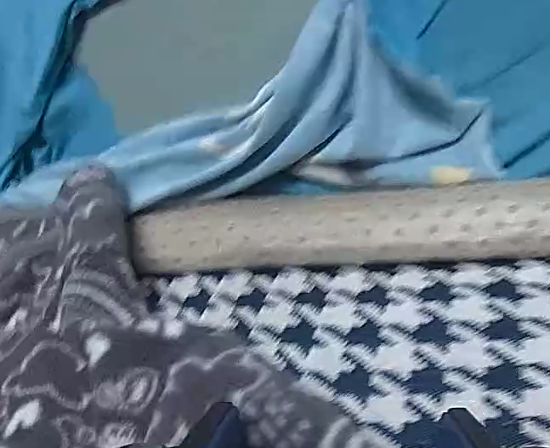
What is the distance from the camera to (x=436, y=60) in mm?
258

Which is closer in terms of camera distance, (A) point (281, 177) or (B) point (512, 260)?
(B) point (512, 260)

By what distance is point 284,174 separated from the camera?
0.286 meters

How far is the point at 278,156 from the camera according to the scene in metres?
0.273

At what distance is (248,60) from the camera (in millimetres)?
281

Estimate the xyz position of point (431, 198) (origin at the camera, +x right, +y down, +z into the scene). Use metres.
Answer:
(0.063, -0.011, 0.253)

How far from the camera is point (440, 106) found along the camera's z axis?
251 millimetres

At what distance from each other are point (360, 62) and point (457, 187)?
6.5 centimetres

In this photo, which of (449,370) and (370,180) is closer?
(449,370)

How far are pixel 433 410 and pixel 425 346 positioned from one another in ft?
0.092

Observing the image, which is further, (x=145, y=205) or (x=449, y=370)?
(x=145, y=205)

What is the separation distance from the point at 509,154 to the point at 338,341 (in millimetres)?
111

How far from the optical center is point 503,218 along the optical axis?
0.783ft

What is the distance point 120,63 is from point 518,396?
0.773ft

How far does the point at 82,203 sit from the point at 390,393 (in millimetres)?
149

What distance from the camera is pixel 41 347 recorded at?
23.8cm

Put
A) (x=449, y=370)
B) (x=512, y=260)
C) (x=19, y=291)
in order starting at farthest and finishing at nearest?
(x=19, y=291) → (x=512, y=260) → (x=449, y=370)

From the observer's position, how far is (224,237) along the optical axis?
27.9 cm

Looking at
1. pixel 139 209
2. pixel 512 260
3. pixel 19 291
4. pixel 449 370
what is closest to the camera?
pixel 449 370

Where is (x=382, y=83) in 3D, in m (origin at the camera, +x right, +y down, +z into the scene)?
(0.044, -0.058, 0.256)

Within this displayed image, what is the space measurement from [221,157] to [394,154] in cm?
7.5

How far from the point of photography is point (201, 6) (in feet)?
0.927

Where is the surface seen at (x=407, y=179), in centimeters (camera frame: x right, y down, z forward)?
(5.6, -1.9, 26.6)
